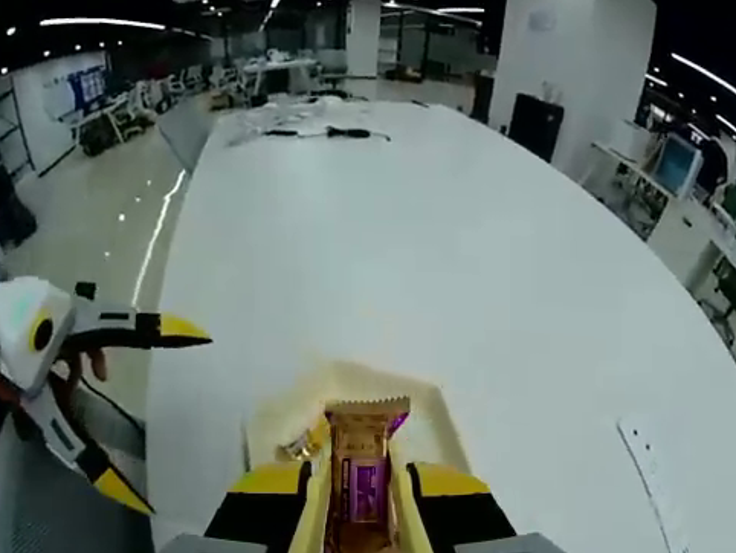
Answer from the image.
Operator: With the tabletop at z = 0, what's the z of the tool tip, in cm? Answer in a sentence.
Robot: The drop is 19.2 cm.
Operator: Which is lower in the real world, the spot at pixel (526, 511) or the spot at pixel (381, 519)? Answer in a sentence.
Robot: It's the spot at pixel (526, 511).
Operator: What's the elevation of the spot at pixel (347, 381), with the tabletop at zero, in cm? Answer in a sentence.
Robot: It's 1.7 cm up.
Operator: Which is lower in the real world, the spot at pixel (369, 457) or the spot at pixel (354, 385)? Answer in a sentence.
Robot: It's the spot at pixel (354, 385).
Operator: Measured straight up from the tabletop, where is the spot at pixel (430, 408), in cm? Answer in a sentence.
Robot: Its height is 2.0 cm.
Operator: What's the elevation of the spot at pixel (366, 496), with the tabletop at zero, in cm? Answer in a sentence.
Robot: Its height is 19.3 cm.
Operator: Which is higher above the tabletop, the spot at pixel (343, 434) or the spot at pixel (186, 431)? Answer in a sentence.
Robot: The spot at pixel (343, 434) is higher.
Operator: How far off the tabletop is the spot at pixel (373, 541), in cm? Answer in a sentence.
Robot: Its height is 18.7 cm.
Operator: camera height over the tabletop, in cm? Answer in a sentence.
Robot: The camera is at 32.5 cm.
